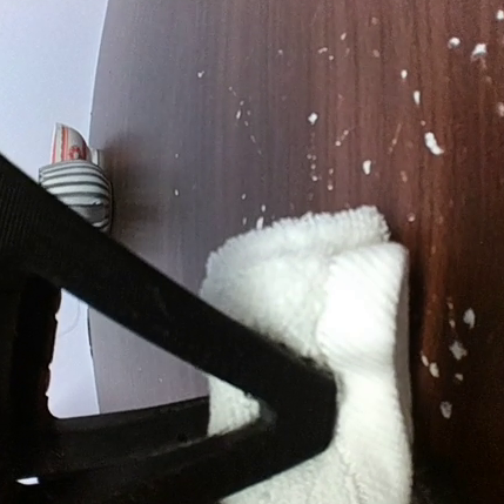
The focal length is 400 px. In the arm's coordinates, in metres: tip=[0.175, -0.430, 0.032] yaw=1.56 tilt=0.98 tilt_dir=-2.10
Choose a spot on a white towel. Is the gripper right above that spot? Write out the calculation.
White towel: pixel (316, 282)
Spot straight below the gripper: (362, 446)
Gap right in the picture ≈ 0.019 m (measured parallel to the ground, though from here the point appears left of the landing spot)
Gap up in the picture ≈ 0.050 m
Picture right, in the arm's axes = (cos(yaw), sin(yaw)) = (cos(1.56), sin(1.56)) = (0.011, 1.000)
Picture up, in the arm's axes = (-sin(yaw), cos(yaw)) = (-1.000, 0.011)
Move = gap right × picture right + gap up × picture up = 0.019 × (0.011, 1.000) + 0.050 × (-1.000, 0.011) = (-0.050, 0.020) m
Target = tip + move = (0.175, -0.430) + (-0.050, 0.020) = (0.125, -0.410) m
Distance to move = √((-0.050)² + 0.020²) = 0.054 m
Lined up (within 0.02 m)? 0.054 ≥ 0.02, so no
